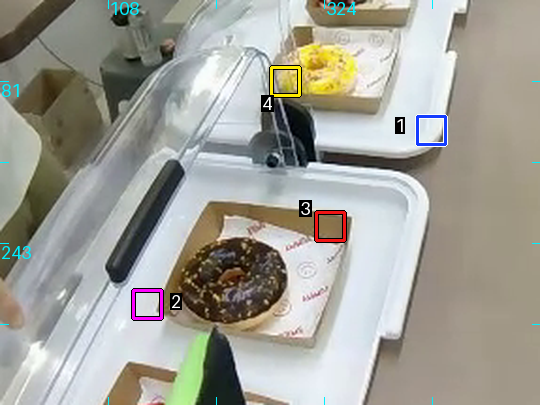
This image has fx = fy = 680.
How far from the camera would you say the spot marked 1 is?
673 mm
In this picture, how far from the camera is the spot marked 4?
758 mm
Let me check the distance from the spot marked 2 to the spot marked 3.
181 mm
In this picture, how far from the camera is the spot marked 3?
616 mm
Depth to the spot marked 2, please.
615 mm
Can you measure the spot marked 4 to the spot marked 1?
181 mm
